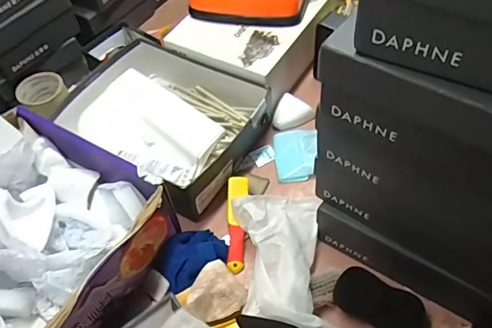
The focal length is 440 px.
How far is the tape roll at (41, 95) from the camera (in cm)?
82.0
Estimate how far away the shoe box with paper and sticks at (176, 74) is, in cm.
79.0
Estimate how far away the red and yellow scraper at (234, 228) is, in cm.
71.1
